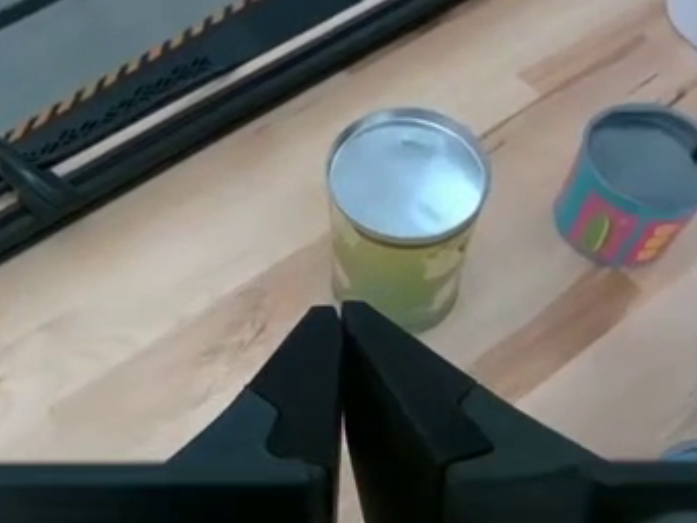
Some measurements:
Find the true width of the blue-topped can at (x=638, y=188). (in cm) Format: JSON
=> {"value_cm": 8.5}
